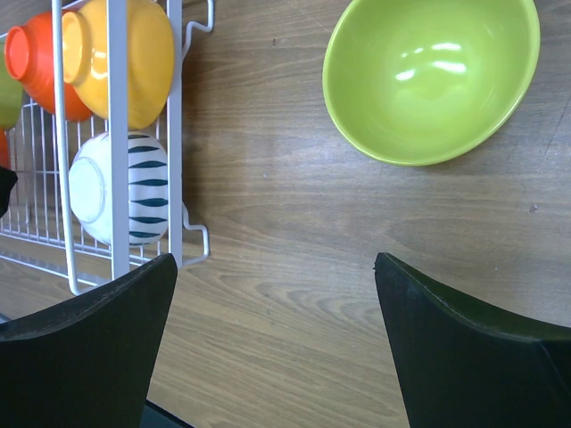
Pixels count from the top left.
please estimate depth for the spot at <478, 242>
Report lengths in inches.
9.2 in
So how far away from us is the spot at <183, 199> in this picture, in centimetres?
37.3 cm
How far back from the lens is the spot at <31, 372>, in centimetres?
6.7 cm
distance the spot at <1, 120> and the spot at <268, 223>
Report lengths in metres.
0.396 m
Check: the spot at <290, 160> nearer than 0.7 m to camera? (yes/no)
Yes
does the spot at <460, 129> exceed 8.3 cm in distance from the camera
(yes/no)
Yes
